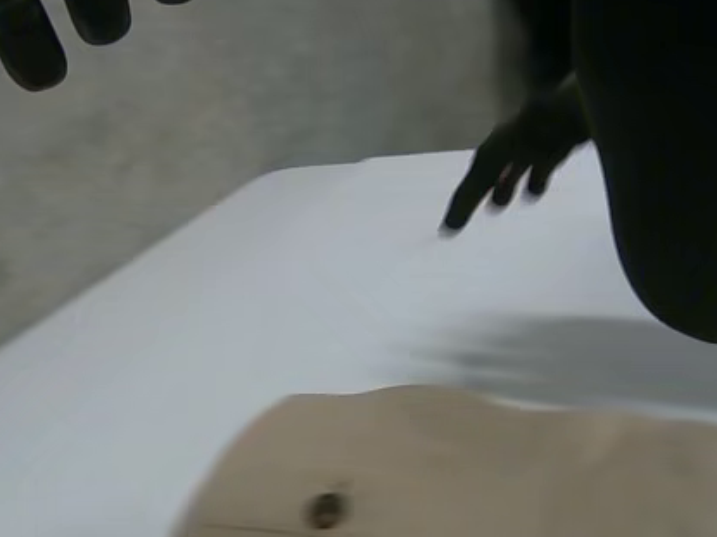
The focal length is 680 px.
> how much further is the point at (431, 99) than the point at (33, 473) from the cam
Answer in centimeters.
94.1
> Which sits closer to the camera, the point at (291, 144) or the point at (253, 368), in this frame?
point at (253, 368)
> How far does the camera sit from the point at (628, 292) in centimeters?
47.6
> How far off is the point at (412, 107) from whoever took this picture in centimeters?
133.8
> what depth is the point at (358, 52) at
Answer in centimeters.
118.0
